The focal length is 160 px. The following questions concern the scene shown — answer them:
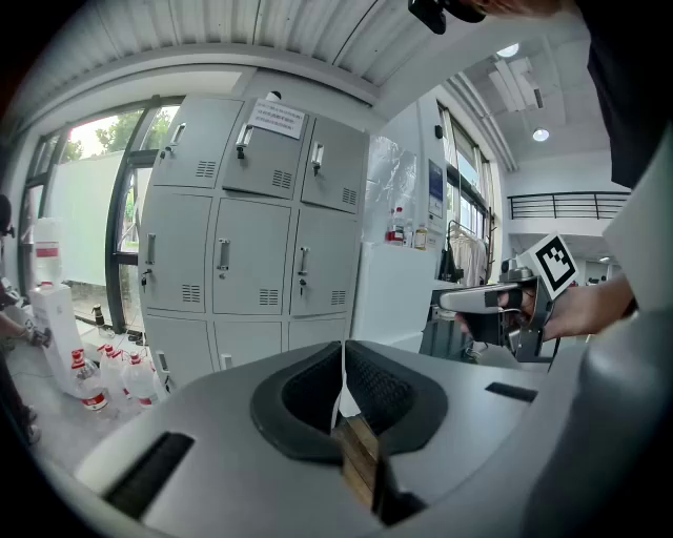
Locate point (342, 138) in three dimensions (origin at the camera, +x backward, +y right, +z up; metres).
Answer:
(-0.592, 0.017, 0.578)

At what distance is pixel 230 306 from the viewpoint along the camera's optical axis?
0.504 metres

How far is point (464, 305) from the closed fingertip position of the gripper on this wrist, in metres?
0.158

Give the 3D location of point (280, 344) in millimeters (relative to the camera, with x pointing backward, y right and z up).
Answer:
(-602, -242, -319)

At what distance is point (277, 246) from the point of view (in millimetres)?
557

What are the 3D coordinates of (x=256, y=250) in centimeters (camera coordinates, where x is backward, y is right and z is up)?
(-52.5, -29.3, 6.1)

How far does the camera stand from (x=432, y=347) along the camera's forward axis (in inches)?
42.85

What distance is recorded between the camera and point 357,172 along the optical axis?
25.74 inches

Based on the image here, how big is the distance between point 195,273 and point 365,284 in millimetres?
672

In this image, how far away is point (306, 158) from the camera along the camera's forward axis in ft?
1.798

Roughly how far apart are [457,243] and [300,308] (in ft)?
8.491

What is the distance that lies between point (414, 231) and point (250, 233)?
86.0cm

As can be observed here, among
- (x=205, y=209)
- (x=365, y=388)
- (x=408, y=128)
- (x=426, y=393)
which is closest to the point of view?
(x=426, y=393)

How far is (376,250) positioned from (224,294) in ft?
2.083

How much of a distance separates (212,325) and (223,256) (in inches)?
10.17

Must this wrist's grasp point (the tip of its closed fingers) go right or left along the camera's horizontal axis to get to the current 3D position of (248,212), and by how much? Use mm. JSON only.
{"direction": "left", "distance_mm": 321}

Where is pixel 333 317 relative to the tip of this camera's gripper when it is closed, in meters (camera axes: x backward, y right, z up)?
(-0.584, -0.029, -0.172)

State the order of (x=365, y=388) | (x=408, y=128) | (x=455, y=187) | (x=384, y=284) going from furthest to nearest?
(x=455, y=187) > (x=408, y=128) > (x=384, y=284) > (x=365, y=388)

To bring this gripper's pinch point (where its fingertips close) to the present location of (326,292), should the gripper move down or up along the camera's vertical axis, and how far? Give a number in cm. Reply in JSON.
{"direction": "down", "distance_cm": 5.2}

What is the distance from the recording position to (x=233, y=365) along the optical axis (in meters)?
0.521

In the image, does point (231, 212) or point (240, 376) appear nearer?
point (240, 376)

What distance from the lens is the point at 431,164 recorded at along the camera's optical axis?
1.548m

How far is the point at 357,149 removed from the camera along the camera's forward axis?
63.5cm

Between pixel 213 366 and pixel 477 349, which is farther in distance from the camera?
pixel 477 349

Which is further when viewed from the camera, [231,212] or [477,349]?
[477,349]

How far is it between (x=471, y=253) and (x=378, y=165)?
2.367 meters

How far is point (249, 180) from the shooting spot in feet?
1.522
